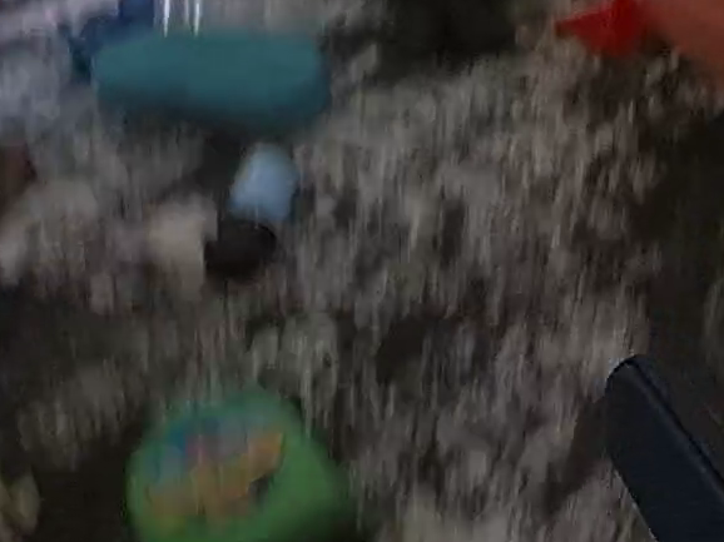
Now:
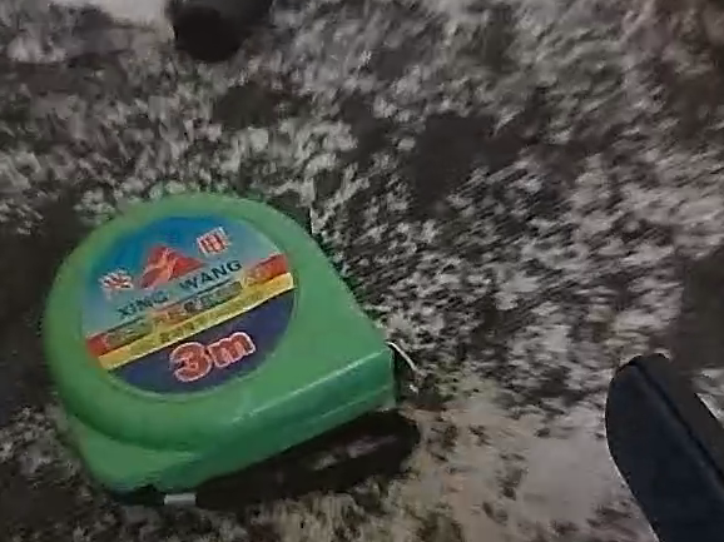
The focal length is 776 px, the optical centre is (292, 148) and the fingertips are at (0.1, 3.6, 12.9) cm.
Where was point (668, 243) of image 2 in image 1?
[571, 385]
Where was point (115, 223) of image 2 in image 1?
[171, 424]
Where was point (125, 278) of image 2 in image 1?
[175, 458]
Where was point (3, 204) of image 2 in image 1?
[97, 425]
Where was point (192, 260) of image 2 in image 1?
[218, 443]
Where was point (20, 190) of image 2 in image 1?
[108, 412]
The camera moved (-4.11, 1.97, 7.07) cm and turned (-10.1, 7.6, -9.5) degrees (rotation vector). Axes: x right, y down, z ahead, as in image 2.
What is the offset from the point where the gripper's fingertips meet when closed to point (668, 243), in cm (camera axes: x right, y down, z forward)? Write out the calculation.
In image 1: (571, 385)
Lens distortion: large, but it has little effect on this depth
Without the rotation = (571, 385) rotated by (10.1, -7.6, 9.5) degrees = (423, 268)
Disparity in x = 423 - 668 = -245 px
Pixels from centre = 423 - 292 = 131 px
Depth = (focal length × move right - pixels from centre × move ahead) / disparity = (776 × (-4.11) - 131 × 7.07) / (-245) = (-3189.36 - 926.17) / (-245) = -4115.53 / (-245) = 16.8 cm
Right of the camera ≈ 8.9 cm
Down from the camera ≈ 2.3 cm
From the fingertips = (right, down, depth) - fingertips = (8.9, 2.3, 16.8) - (0.1, 3.6, 12.9) = (8.8, -1.3, 3.9) cm
Would the fingertips close on that exact spot? no
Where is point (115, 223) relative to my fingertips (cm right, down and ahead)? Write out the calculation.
In image 1: (171, 424)
Lens distortion: too large to triangulate
Estimated depth ≈ 14.4 cm
Right of the camera = (x - centre x) × depth / focal length = (115 - 292) × 14.4 / 776 = -3.3 cm
Down from the camera = (y - centre y) × depth / focal length = (223 - 148) × 14.4 / 776 = 1.4 cm
From the fingertips = (right, down, depth) - fingertips = (-3.3, 1.4, 14.4) - (0.1, 3.6, 12.9) = (-3.4, -2.2, 1.5) cm
Would the fingertips close on that exact spot? no
